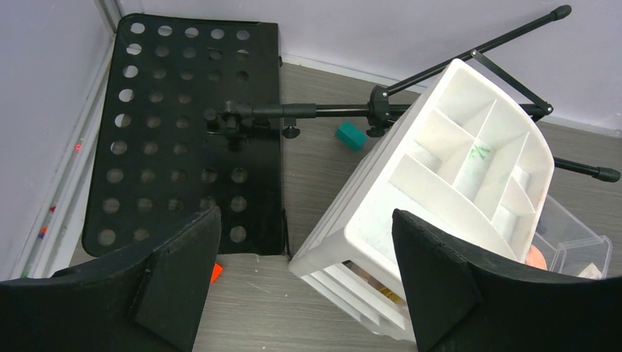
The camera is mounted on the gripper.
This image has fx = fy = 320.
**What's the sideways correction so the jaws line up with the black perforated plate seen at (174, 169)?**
204 mm left

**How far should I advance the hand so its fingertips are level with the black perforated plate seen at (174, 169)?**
235 mm

